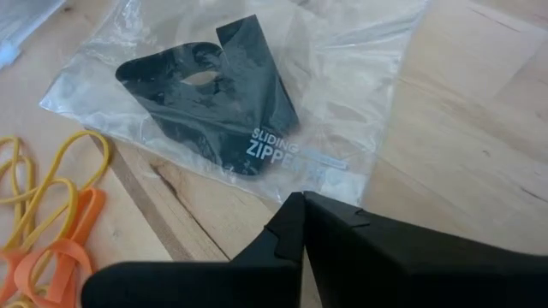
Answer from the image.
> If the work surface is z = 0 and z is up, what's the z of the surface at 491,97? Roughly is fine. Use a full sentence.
The surface at 491,97 is 0 mm above the work surface.
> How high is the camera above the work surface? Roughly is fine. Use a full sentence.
The camera is 111 mm above the work surface.
